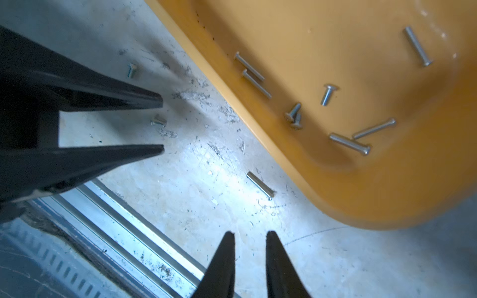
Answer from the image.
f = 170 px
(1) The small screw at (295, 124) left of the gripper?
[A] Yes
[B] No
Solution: [B]
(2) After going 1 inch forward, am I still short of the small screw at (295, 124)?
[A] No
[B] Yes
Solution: [B]
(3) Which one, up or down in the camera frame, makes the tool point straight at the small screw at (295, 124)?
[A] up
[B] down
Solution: [A]
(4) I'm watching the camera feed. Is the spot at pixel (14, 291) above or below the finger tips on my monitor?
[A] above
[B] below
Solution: [B]
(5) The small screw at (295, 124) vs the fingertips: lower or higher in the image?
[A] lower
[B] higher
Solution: [B]
